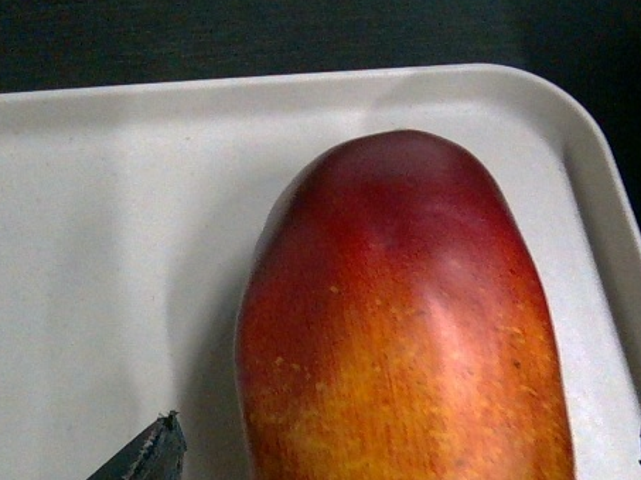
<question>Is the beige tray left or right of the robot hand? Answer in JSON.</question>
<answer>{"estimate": "left"}</answer>
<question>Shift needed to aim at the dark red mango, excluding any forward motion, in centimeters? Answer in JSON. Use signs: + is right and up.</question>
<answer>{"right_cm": -0.2, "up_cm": 1.8}</answer>
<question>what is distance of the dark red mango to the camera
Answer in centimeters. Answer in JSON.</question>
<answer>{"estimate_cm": 8.4}</answer>
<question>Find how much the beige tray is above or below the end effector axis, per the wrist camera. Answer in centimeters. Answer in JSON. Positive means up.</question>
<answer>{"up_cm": 0.9}</answer>
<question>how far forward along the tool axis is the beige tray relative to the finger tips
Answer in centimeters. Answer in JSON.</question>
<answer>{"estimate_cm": 6.5}</answer>
